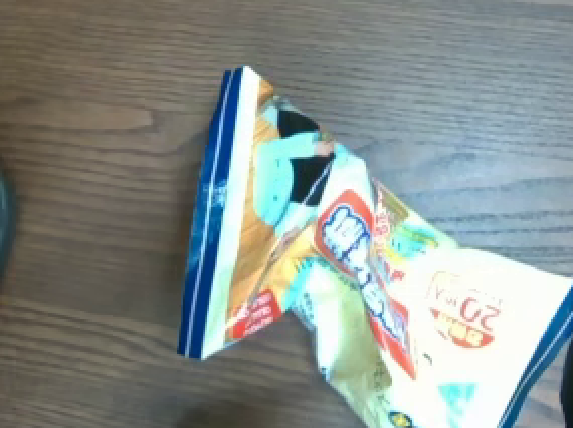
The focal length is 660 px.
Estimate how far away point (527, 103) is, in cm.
36.8
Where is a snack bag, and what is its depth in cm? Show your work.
Location: (443, 322)
Opposite edges: (197, 199), (520, 405)
Apparent span = √((520 − 197)² + (405 − 199)²) = 383 px
Physical span ≈ 18.2 cm
Depth = focal length × physical span ÷ apparent span = 660 × 18.2 ÷ 383 = 31.4 cm
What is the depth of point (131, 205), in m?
0.390
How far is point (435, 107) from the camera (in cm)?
37.5
